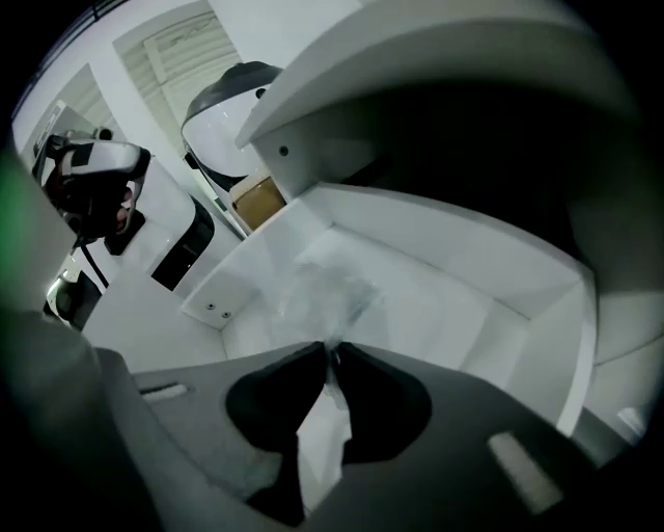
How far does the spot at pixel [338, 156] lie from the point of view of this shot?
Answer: Depth: 26.5 centimeters.
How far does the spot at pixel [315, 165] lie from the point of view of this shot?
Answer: Depth: 24.8 centimeters.
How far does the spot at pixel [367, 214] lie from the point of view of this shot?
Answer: Depth: 20.0 centimeters.
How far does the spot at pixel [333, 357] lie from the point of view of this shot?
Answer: Depth: 10.2 centimeters.
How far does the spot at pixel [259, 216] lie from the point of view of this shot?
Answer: Depth: 33.2 centimeters.
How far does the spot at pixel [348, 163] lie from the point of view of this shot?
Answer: Depth: 28.3 centimeters.
